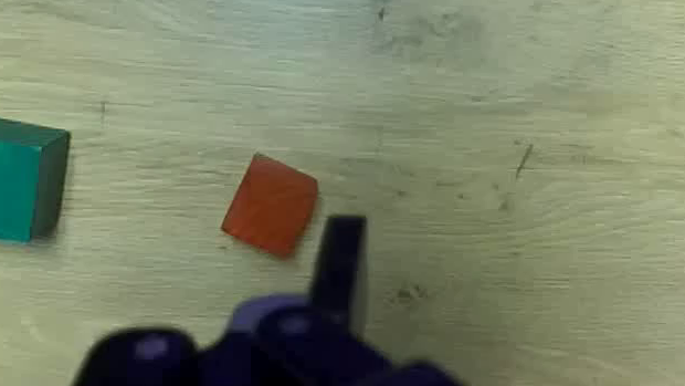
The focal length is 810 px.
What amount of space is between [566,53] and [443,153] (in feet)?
0.295

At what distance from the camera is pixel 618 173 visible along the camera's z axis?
467 millimetres

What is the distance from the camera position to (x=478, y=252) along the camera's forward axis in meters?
0.475

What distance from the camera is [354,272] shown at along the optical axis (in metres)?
0.136

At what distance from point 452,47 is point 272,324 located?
35.4cm

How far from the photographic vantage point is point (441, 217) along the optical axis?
470 mm

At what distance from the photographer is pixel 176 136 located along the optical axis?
1.497 feet

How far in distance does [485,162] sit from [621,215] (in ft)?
0.295

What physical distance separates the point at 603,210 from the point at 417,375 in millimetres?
401

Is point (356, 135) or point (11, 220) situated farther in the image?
point (356, 135)

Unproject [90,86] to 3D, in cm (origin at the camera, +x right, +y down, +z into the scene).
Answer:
(-13.5, -5.7, 45.0)

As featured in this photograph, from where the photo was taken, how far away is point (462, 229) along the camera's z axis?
1.548 feet

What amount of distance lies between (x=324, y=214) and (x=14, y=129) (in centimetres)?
16.8

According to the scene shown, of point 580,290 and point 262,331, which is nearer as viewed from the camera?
point 262,331

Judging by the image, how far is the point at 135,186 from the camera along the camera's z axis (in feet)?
1.515

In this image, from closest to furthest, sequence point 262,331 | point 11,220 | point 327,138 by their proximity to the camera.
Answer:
point 262,331 < point 11,220 < point 327,138

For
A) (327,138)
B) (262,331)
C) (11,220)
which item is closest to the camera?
(262,331)

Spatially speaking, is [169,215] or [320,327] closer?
[320,327]

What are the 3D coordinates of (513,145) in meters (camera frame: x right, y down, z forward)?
(0.099, -0.028, 0.462)

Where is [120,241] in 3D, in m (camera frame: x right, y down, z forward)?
(-0.123, 0.027, 0.468)

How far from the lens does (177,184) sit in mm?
462

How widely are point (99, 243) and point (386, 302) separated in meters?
0.165

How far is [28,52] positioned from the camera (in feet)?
1.460
